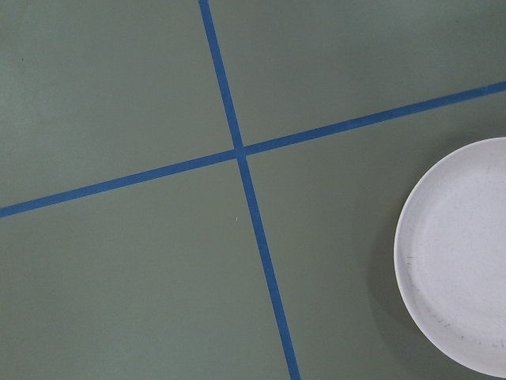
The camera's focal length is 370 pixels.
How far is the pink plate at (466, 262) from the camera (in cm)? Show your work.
Real size ≈ 19.7 cm
Opposite edges: (449, 153), (449, 357)
Size in the image = 357 - 153 = 204 px
Depth = focal length · real size / size in the image = 370 · 19.7 / 204 = 35.7 cm
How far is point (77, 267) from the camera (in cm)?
39.1
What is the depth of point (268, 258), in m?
0.385
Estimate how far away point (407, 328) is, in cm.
37.9
